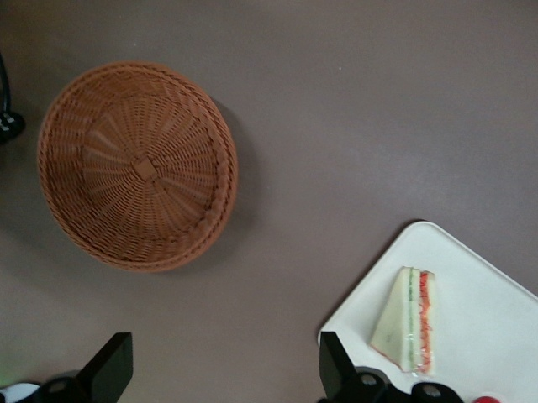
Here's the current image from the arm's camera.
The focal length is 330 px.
What would you say the width of the basket is? (in millimeters)

about 290 mm

